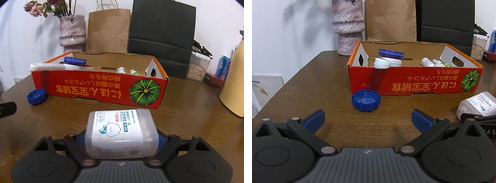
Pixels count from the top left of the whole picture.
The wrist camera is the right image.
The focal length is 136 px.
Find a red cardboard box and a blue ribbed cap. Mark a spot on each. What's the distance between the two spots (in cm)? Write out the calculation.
Red cardboard box: at (415, 80), depth ≈ 26.5 cm
Blue ribbed cap: at (366, 100), depth ≈ 25.4 cm
Gap in the image plane ≈ 10.5 cm
Depth gap = 26.5 − 25.4 = 1.1 cm
Distance = √(gap in the image plane² + depth gap²) = √(10.5² + 1.1²) = 10.6 cm
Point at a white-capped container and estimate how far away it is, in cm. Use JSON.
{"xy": [381, 63], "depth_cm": 20.9}
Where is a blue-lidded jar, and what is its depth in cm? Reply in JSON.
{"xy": [391, 54], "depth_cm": 30.8}
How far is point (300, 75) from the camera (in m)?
0.392
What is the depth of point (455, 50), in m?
0.378
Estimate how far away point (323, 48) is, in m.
0.647
